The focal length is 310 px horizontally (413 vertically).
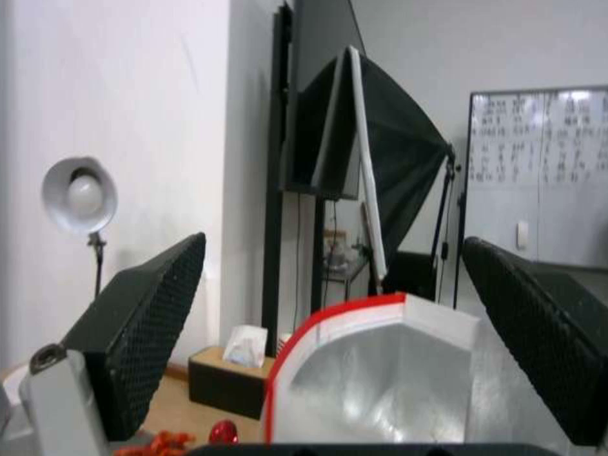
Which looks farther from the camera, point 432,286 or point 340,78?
point 432,286

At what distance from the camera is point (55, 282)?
3.450 ft

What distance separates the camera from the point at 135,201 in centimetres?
93.2

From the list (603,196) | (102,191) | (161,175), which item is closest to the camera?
(102,191)

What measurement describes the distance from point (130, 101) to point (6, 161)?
23.06 inches

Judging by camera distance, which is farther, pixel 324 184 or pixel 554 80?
pixel 554 80

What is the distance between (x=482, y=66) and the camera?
2.314 meters

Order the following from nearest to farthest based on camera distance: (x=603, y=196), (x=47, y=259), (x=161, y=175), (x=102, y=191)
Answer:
(x=102, y=191)
(x=161, y=175)
(x=47, y=259)
(x=603, y=196)

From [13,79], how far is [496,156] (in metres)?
2.586

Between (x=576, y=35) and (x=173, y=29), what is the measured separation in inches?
104.33

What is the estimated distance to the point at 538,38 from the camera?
220.3 centimetres

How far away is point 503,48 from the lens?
2271 millimetres

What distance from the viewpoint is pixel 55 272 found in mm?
1050

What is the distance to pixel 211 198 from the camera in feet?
2.761

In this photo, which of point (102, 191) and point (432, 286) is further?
point (432, 286)

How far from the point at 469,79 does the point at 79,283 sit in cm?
258.6

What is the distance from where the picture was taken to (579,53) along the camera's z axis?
2.131 metres

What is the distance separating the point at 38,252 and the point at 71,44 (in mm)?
542

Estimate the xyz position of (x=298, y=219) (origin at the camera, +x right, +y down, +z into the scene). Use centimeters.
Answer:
(-2.1, -2.4, 126.0)

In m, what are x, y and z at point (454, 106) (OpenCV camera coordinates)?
(1.155, -0.701, 2.379)

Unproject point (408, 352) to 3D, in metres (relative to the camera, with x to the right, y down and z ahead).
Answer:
(0.139, 0.124, 0.411)

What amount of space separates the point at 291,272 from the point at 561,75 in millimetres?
2286

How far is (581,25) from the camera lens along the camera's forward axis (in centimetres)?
212.8
